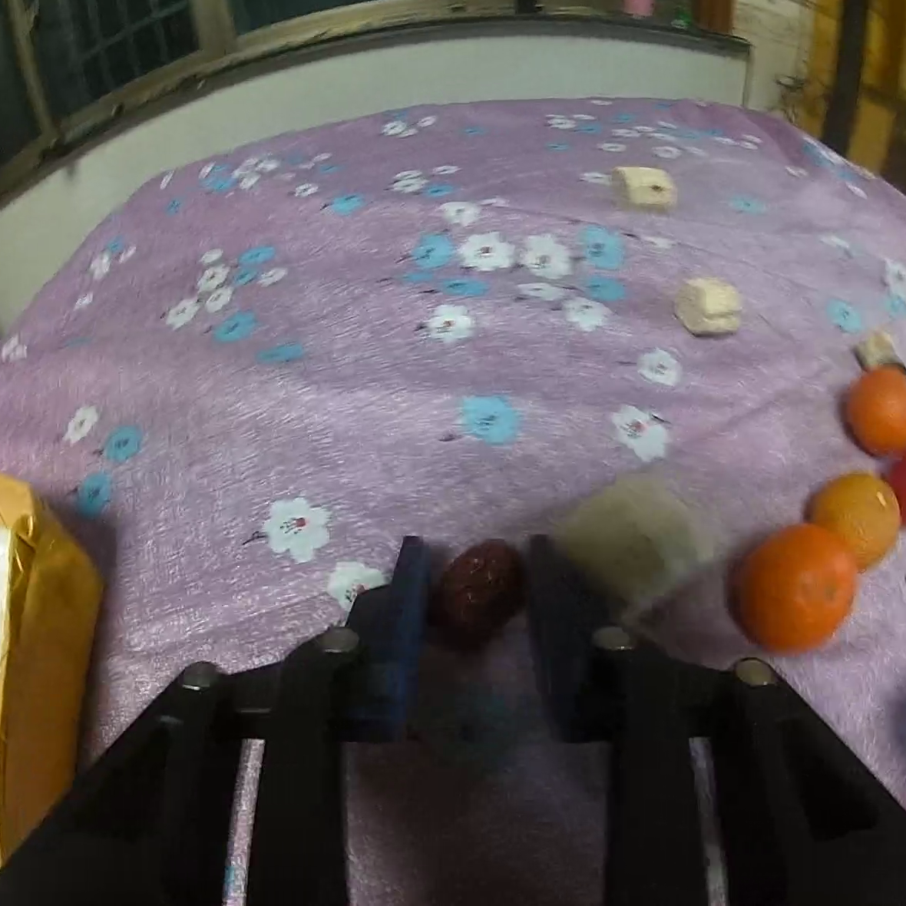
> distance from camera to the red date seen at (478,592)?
0.106 meters
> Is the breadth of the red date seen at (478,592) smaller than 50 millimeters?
yes
